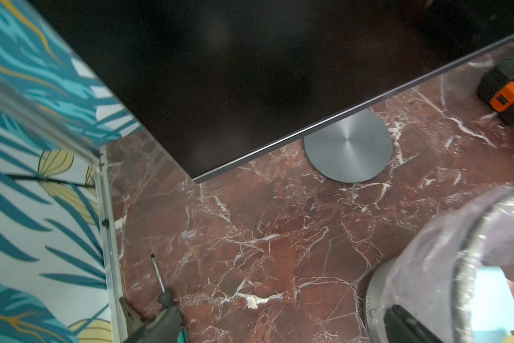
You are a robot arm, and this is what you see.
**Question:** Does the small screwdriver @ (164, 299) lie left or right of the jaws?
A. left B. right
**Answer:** A

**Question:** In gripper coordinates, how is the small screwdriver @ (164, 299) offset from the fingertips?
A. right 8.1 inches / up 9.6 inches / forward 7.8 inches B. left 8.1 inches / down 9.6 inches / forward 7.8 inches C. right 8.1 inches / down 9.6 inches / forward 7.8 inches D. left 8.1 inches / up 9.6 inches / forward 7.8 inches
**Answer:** B

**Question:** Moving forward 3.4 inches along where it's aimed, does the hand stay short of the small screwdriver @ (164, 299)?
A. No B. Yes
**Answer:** B

